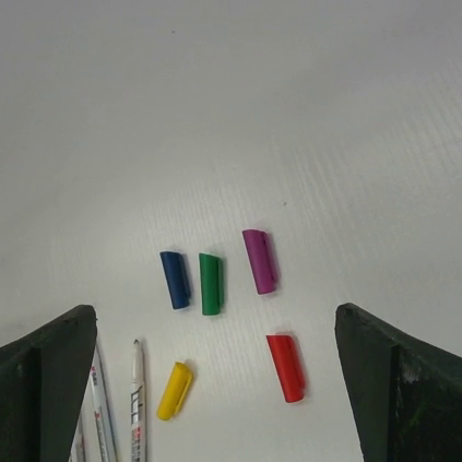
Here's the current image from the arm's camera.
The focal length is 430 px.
**Using screen coordinates where y increases downward, is the dy needed to move a cursor from the red cap seen at column 286, row 368 to the blue cap seen at column 176, row 280 positive or negative?
Options: negative | positive**
negative

**Is the red cap seen at column 286, row 368's center x pixel coordinate greater than the blue cap seen at column 176, row 280's?
Options: no | yes**
yes

**Pulling a blind down over this picture from the top, which disappears first: the red cap seen at column 286, row 368 or the blue cap seen at column 176, row 280?
Options: the blue cap | the red cap**
the blue cap

